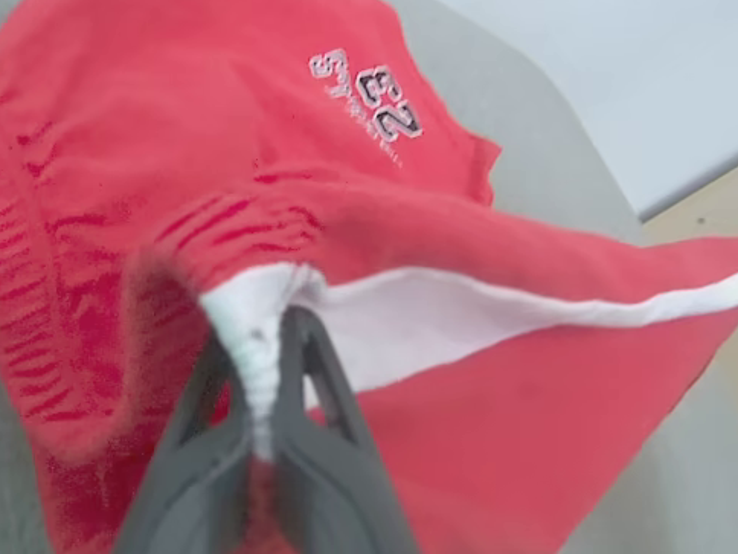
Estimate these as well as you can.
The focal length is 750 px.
Tell me the distance from the camera to the point at [166, 51]. No need to be exact. Tell me briefly.
The depth is 10 inches.
Locate the garment and estimate the distance from the camera (inches).
[191, 128], 9 inches
